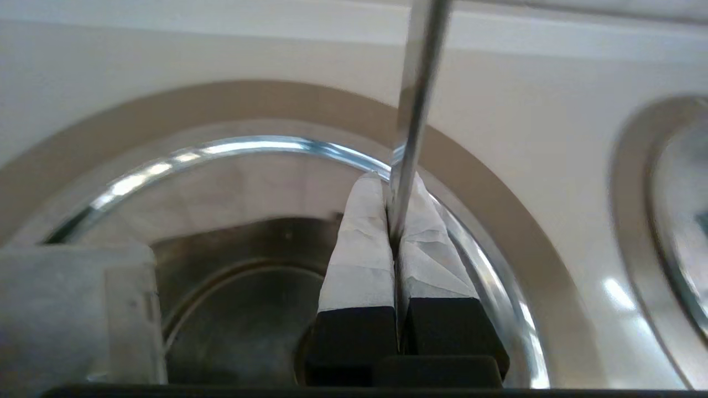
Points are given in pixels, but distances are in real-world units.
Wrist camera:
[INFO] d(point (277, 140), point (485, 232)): 12.8 cm
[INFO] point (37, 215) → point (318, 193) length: 12.6 cm
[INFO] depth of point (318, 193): 19.7 cm
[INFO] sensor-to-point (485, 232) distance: 20.5 cm
